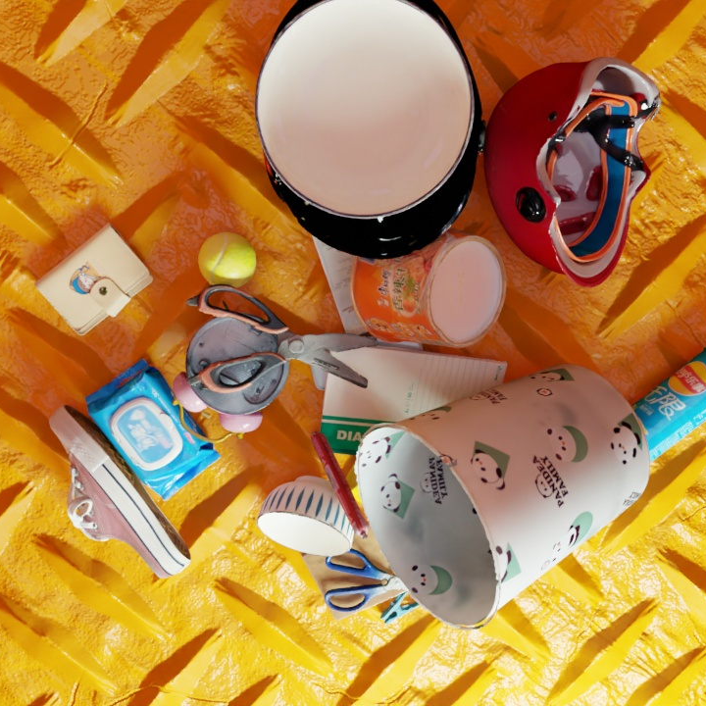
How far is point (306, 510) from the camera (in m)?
1.04
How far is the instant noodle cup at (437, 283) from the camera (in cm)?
99.1
